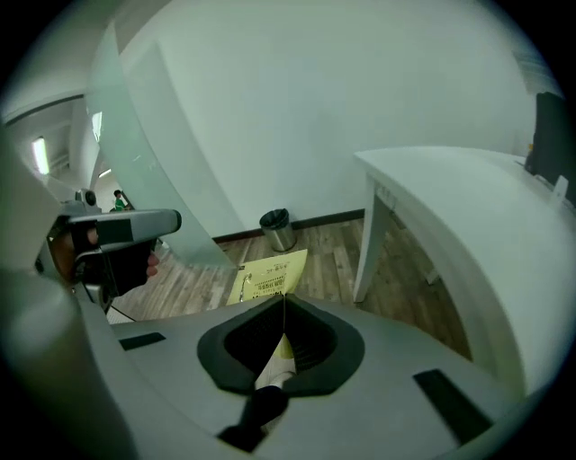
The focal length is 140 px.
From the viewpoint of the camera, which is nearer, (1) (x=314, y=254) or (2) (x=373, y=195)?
(2) (x=373, y=195)

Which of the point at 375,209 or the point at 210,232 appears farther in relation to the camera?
the point at 210,232

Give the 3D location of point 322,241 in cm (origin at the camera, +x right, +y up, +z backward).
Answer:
(30.9, -12.0, -110.4)

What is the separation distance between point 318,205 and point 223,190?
0.834 meters

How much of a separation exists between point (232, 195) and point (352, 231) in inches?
42.64

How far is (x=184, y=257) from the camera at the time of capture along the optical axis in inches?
50.95

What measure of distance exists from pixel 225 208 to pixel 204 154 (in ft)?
1.724

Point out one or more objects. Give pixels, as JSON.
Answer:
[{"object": "glass panel", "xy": [145, 154]}]

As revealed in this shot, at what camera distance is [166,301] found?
1015 mm

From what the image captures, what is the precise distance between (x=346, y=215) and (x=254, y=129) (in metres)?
1.015

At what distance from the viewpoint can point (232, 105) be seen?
70.0cm

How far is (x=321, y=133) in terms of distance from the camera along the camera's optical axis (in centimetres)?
78.5

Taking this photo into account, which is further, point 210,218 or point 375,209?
point 210,218

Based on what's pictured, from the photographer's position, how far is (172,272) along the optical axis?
1338 mm

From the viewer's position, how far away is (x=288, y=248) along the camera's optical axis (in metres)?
1.137

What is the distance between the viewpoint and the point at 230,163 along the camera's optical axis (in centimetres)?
96.5

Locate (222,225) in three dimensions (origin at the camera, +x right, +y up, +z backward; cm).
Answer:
(-67.1, 1.0, -138.0)

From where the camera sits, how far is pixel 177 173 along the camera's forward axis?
1.034 metres
